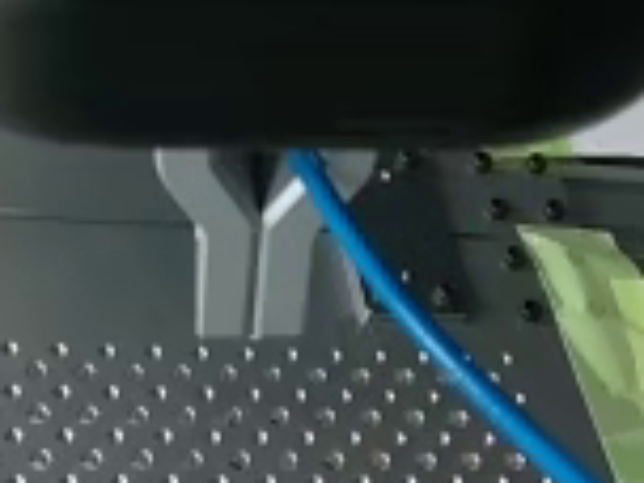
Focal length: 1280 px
Operator: Depth estimate for the spot at pixel (x=103, y=400), please. (in centimeters) Answer in JSON.
Robot: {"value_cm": 51.0}
Operator: Depth estimate for the spot at pixel (x=370, y=438), please. (in centimeters) Answer in JSON.
Robot: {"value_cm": 53.8}
Operator: Depth estimate for the spot at pixel (x=451, y=218), please. (in centimeters) Answer in JSON.
Robot: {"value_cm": 62.8}
Operator: Depth estimate for the spot at pixel (x=413, y=400), please. (in centimeters) Answer in JSON.
Robot: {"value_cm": 55.6}
Operator: Depth estimate for the spot at pixel (x=578, y=141), please. (in centimeters) Answer in JSON.
Robot: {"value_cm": 69.0}
